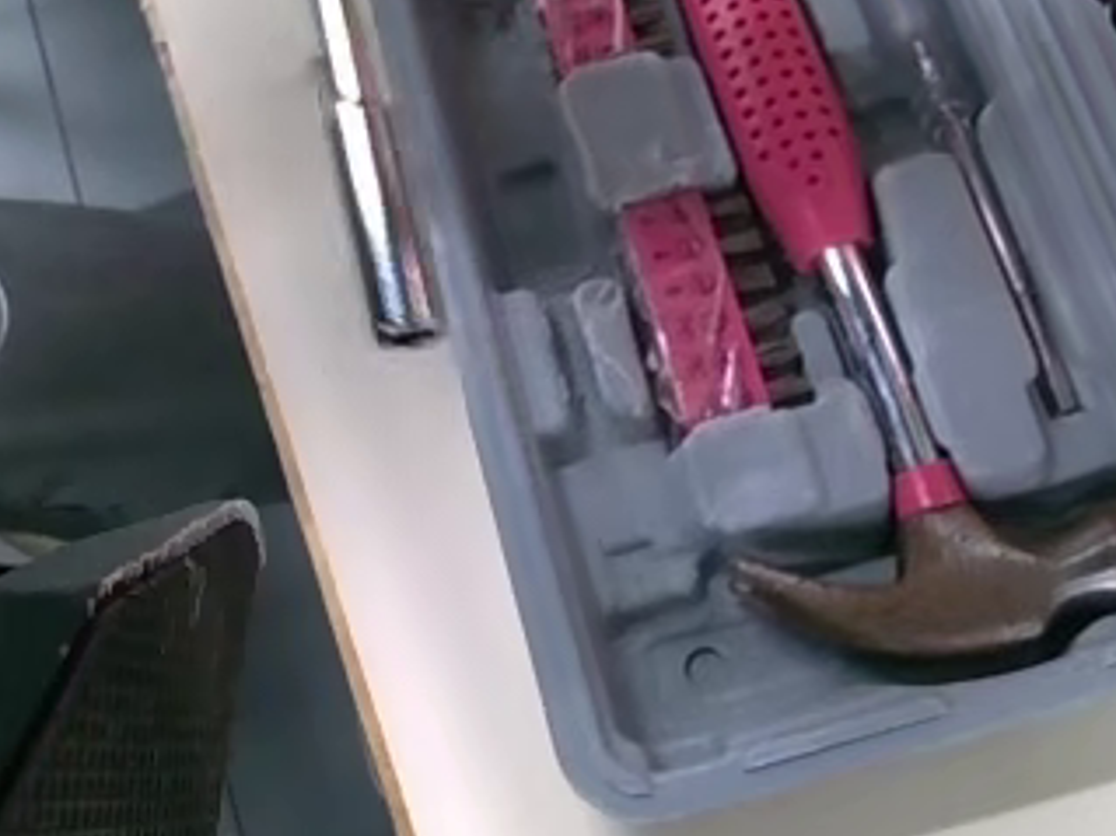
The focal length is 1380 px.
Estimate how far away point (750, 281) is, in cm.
26.0
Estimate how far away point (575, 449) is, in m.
0.253
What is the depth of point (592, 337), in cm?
25.6
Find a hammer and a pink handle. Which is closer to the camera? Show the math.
Hammer: pixel (977, 589), depth: about 23.0 cm
Pink handle: pixel (760, 54), depth: about 26.7 cm
Compare the depths: 23.0 < 26.7
Closer: hammer
